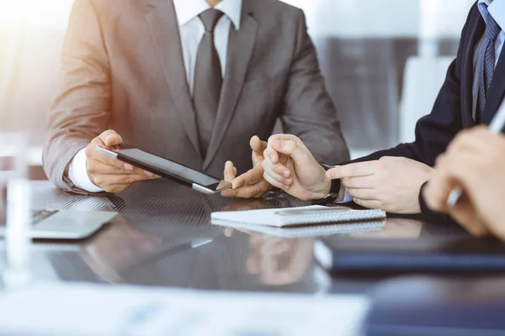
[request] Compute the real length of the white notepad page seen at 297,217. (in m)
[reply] About 0.23 m
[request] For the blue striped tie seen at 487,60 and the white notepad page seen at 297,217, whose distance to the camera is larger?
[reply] The blue striped tie
